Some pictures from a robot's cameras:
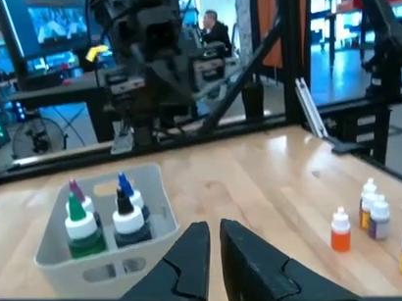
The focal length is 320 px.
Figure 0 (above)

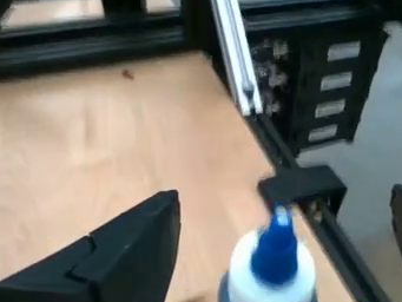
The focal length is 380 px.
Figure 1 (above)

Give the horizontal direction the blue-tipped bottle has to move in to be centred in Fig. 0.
right
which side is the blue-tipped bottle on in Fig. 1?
right
